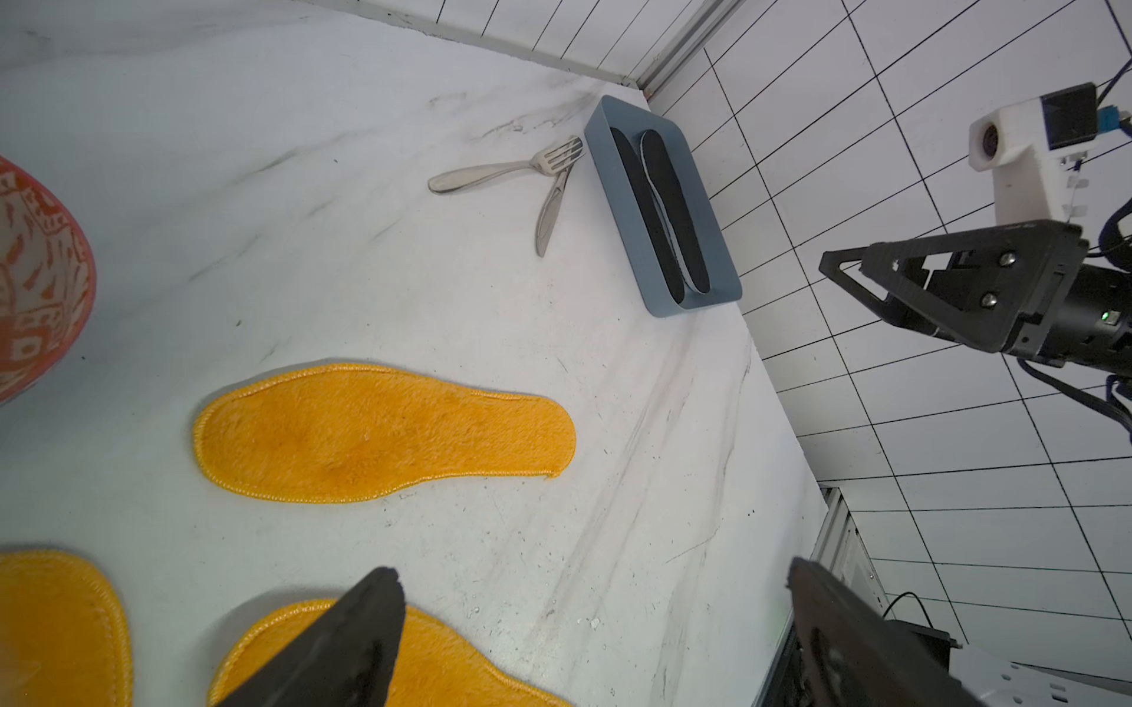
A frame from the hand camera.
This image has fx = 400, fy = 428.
### With an aperture of 10 centimetres, is the gripper wide enough for the orange insole at pixel column 339, row 433? (Y/N)
Y

### Which is it for the black insole at pixel column 654, row 153 to reach the orange insole at pixel column 339, row 433: farther from the camera, or closer to it?
Closer

### If the orange insole at pixel column 339, row 433 were slid to the black insole at pixel column 654, row 153, which way would it move in the image, down or up?
Up

### what move in the camera's directions, left/right, up/down and forward/back, gets the blue-grey storage box at pixel column 721, row 268 to where the orange insole at pixel column 339, row 433 is?
Left: 34.5 centimetres, down: 16.1 centimetres, back: 33.2 centimetres

### Okay, so there's the orange insole at pixel column 339, row 433. Is the metal utensil at pixel column 556, row 158 closer to the camera than that, or farther?
Farther

